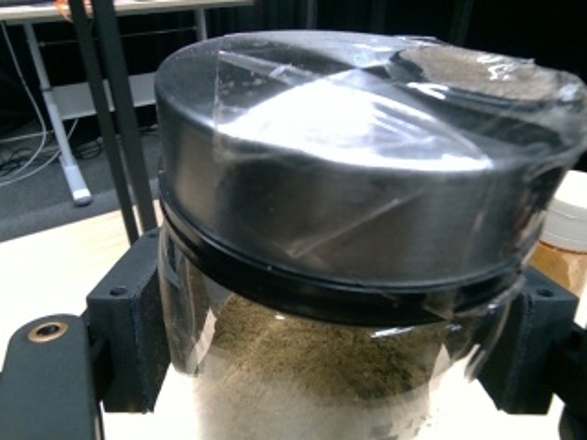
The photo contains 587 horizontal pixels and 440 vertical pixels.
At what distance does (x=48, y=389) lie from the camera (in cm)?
5.3

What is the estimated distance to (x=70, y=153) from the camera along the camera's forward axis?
6.067ft

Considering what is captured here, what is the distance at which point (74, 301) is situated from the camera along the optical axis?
0.386m

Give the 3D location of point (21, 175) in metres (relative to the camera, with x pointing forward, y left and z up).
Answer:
(1.867, 1.331, 0.220)

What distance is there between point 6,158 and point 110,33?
2.261 metres

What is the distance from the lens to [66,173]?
1797 mm

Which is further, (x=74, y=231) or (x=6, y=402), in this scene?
(x=74, y=231)

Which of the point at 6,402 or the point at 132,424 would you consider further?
the point at 132,424

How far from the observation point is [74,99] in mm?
1805

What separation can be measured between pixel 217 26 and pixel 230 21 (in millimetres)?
92

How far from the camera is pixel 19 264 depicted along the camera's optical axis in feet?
1.389

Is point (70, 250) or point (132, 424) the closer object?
point (132, 424)

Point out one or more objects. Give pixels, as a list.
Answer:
- jar (362, 255)

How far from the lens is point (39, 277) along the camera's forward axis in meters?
0.410

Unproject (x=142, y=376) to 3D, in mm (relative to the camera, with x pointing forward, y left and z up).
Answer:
(73, 29, -30)

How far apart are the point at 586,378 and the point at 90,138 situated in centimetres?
240.0

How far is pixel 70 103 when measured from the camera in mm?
1806
